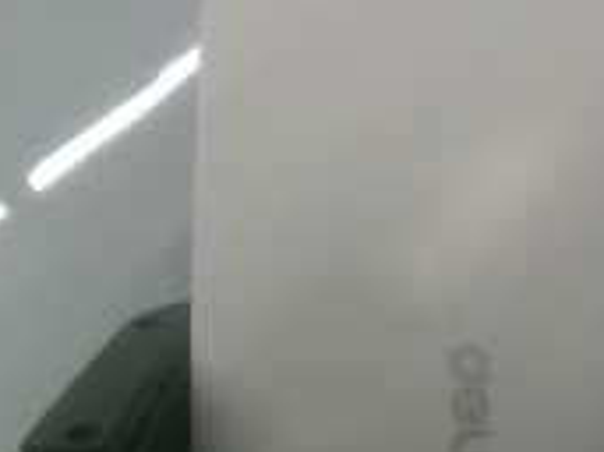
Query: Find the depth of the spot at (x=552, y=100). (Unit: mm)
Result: 88 mm
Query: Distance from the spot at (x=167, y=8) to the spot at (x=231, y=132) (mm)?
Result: 92 mm
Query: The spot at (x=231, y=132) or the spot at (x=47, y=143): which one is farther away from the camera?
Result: the spot at (x=47, y=143)
